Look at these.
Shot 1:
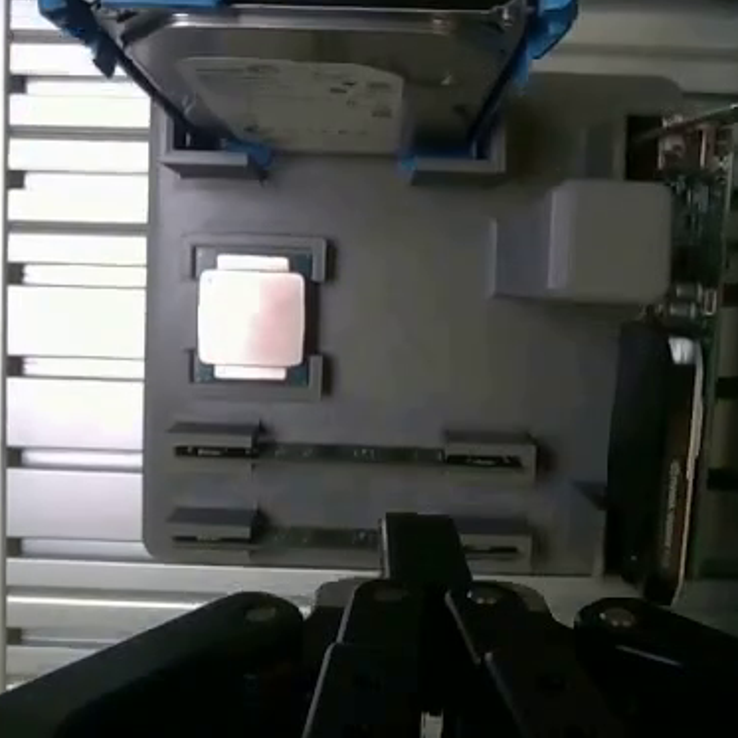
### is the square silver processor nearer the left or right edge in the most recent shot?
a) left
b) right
a) left

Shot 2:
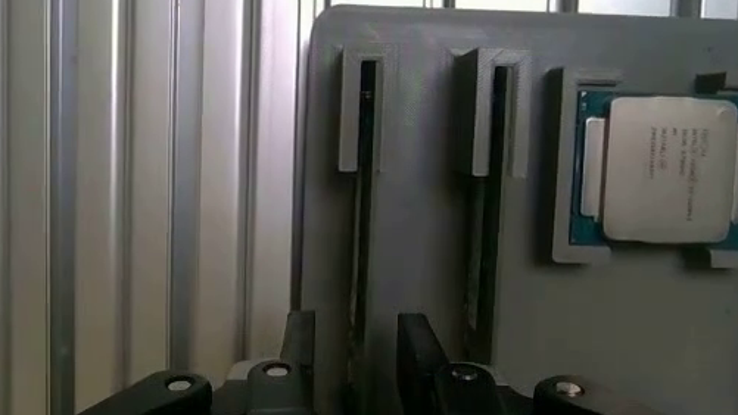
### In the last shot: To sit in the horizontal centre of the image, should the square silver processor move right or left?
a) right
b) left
b) left

